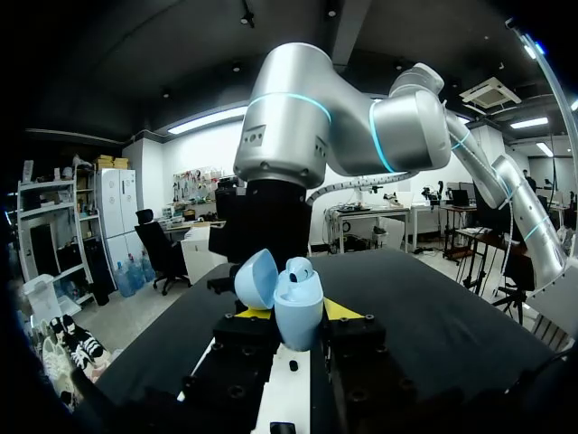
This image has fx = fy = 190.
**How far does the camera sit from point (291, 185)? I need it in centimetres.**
16.8 centimetres

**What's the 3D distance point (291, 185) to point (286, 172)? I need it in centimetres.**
1.5 centimetres

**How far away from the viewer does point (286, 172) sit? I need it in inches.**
6.2 inches

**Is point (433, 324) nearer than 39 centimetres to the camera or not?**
yes

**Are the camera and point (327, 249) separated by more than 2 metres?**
yes

